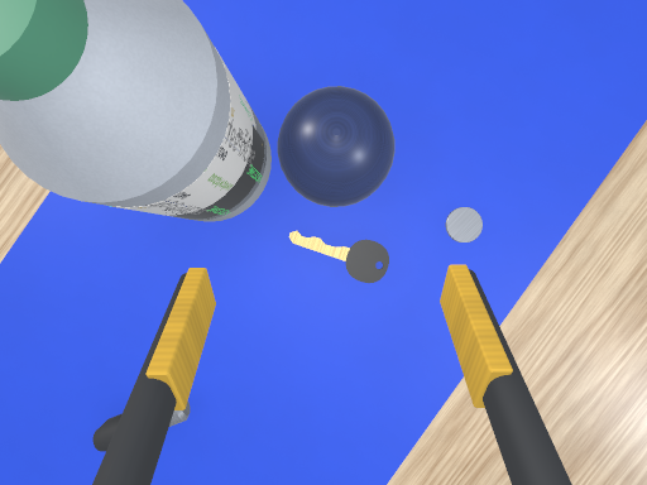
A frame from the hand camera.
Report the point-to-point distance between the bottle located at column 128, row 109 and the key located at column 353, row 257. 12.9 centimeters
camera distance: the bottle located at column 128, row 109 less than the key located at column 353, row 257? yes
Find the distance between the coin located at column 464, row 225 and the camera. 19.6 centimeters
am i right that the ball located at column 336, row 145 is further from camera than point column 511, row 28 no
Camera distance of point column 437, row 292? 19.9 centimeters
What distance separates point column 244, row 13 from the camera? 20.1 centimeters
Estimate the true distance between the coin located at column 464, row 225 and the ball located at column 336, row 145. 8.7 centimeters
